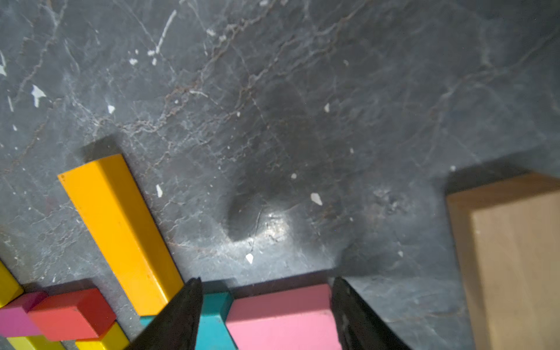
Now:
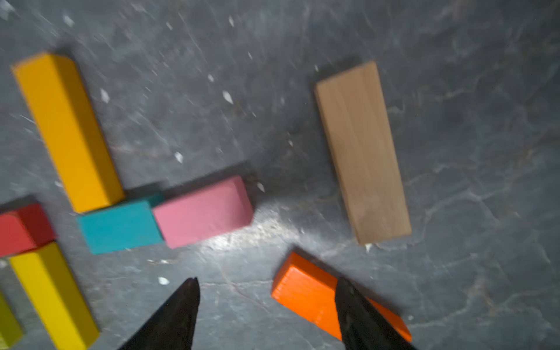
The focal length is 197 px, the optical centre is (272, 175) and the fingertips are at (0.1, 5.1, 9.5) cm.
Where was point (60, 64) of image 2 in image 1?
[108, 167]
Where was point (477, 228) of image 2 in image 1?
out of view
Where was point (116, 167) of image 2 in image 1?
[176, 263]
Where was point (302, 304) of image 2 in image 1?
out of view
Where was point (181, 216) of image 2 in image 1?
[263, 335]
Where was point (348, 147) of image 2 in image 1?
[507, 289]
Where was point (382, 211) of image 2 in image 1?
out of view
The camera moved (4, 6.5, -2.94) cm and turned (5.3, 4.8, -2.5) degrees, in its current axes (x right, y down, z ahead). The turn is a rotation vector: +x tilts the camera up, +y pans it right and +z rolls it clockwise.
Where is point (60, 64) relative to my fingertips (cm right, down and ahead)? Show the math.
Same point in image 1: (108, 167)
Lens distortion: small
With the camera's turn undone = (108, 167) rotated by (-5.3, -4.8, 2.5) degrees = (78, 177)
Parallax in y = 177 - 64 = 113 px
Pixels from centre = 177 - 175 = 2 px
Depth = (focal length · move down - pixels from centre · move ahead) / parallax = (197 · 6.5 - 2 · (-2.94)) / 113 = (1280.5 - (-5.88)) / 113 = 1286.38 / 113 = 11.4 cm
Right of the camera ≈ -12.3 cm
Down from the camera ≈ -6.0 cm
From the fingertips = (right, down, depth) - fingertips = (-12.3, -6.0, 11.4) - (0.1, 5.1, 9.5) = (-12.4, -11.1, 1.9) cm
Between the fingers? no
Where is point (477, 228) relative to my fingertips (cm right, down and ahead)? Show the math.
Same point in image 1: out of view, so can't triangulate
Depth ≈ 12.1 cm
Right of the camera ≈ 12.7 cm
Down from the camera ≈ 3.1 cm
From the fingertips = (right, down, depth) - fingertips = (12.7, 3.1, 12.1) - (0.1, 5.1, 9.5) = (12.6, -2.0, 2.6) cm
Between the fingers? no
